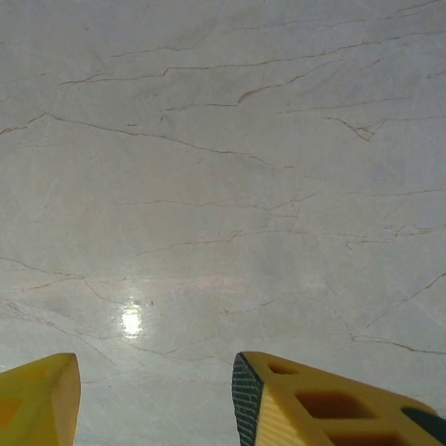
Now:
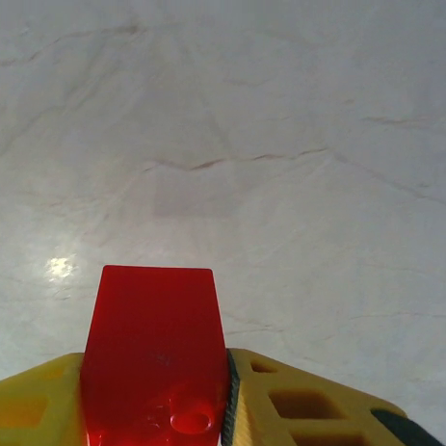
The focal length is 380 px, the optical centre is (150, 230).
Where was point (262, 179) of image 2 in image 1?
[10, 149]
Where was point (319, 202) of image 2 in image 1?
[59, 157]
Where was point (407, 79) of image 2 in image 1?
[76, 46]
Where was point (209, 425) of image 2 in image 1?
moved
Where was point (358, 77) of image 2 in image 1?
[41, 55]
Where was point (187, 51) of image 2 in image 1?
out of view
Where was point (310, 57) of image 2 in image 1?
[3, 50]
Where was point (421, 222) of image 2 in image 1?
[147, 156]
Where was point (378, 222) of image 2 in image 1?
[112, 164]
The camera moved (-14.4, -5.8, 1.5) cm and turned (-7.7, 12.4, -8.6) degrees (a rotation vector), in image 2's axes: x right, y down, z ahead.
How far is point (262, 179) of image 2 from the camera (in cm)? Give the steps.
In image 1: (10, 149)
Lens distortion: small
Without the rotation = (10, 149) rotated by (7.7, -12.4, 8.6) degrees = (-82, 50)
Disparity in x = -82 - 262 = -344 px
Pixels from centre = -82 - 150 = -232 px
Depth = (focal length * move right - pixels from centre * move ahead) / disparity = (380 * (-14.4) - (-232) * 1.5) / (-344) = (-5472 - (-348)) / (-344) = -5124 / (-344) = 14.9 cm
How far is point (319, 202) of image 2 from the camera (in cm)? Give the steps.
In image 1: (59, 157)
Lens distortion: small
Without the rotation = (59, 157) rotated by (7.7, -12.4, 8.6) degrees = (-22, 73)
Disparity in x = -22 - 319 = -341 px
Pixels from centre = -22 - 150 = -172 px
Depth = (focal length * move right - pixels from centre * move ahead) / disparity = (380 * (-14.4) - (-172) * 1.5) / (-341) = (-5472 - (-258)) / (-341) = -5214 / (-341) = 15.3 cm
